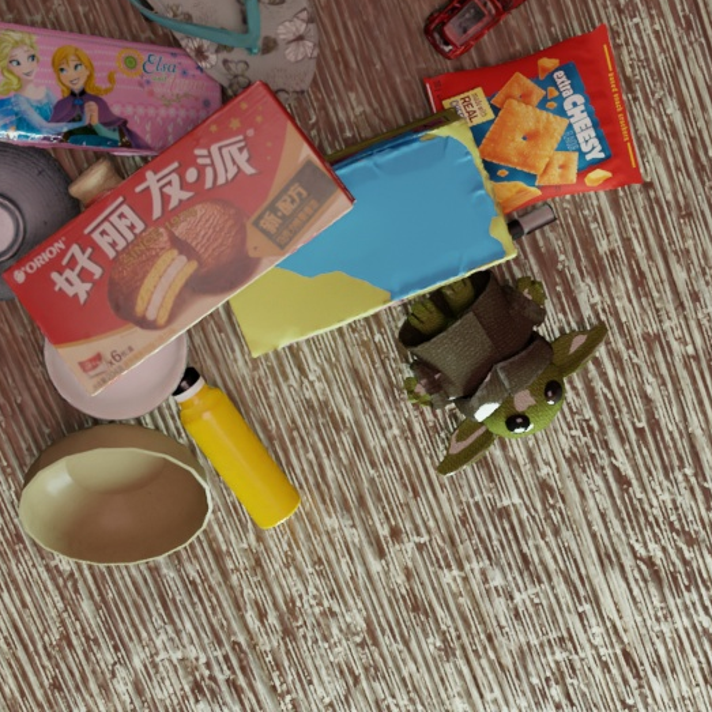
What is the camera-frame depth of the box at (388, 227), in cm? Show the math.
Edge pixels: (230, 310), (497, 203)
Real span parallel to the image plane ≈ 22.3 cm
Span in pixels = √((497 − 230)² + (310 − 203)²) = 288 px
Focal length ≈ 1250 px
Distance from the camera = focal length × real span ÷ span in pixels = 1250 × 22.3 ÷ 288 = 96.8 cm
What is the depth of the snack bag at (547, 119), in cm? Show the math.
Edge pixels: (429, 105), (614, 60)
Real span parallel to the image plane ≈ 15.1 cm
Span in pixels = √((614 − 429)² + (105 − 60)²) = 190 px
Distance from the camera = focal length × real span ÷ span in pixels = 1250 × 15.1 ÷ 190 = 99.3 cm
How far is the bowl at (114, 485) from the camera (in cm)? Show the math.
Edge pixels: (18, 495), (209, 495)
Real span parallel to the image plane ≈ 15.3 cm
Span in pixels = 209 − 18 = 191 px
Distance from the camera = focal length × real span ÷ span in pixels = 1250 × 15.3 ÷ 191 = 100.1 cm
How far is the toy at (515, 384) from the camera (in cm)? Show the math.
Edge pixels: (415, 403), (602, 323)
Real span parallel to the image plane ≈ 16.3 cm
Span in pixels = √((602 − 415)² + (403 − 323)²) = 203 px
Distance from the camera = focal length × real span ÷ span in pixels = 1250 × 16.3 ÷ 203 = 100.4 cm
